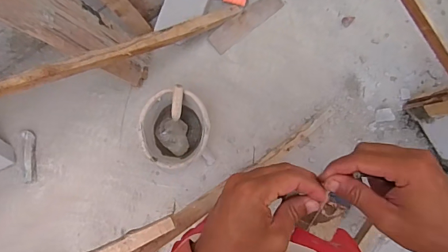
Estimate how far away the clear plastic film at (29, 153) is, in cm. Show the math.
Edge pixels: (28, 130), (31, 182)
True size ≈ 19.5 cm
Size in pixels = √((31 - 28)² + (182 - 130)²) = 52 px
Focal length ≈ 370 px
Distance from the camera = focal length × true size / size in pixels = 370 × 19.5 / 52 = 138.8 cm
